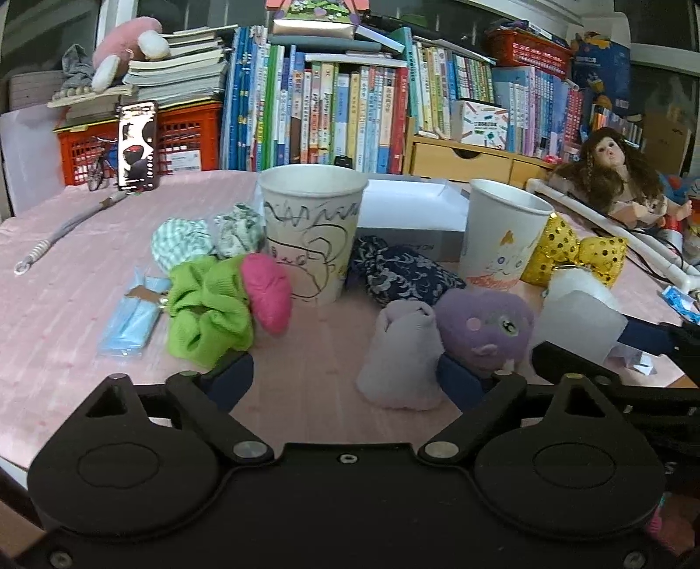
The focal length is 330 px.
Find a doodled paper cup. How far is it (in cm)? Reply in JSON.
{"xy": [312, 202], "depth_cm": 18.7}
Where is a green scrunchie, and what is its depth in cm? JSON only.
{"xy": [208, 299], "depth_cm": 16.9}
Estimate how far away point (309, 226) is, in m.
0.198
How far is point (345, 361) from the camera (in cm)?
19.4
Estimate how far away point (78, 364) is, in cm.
15.3
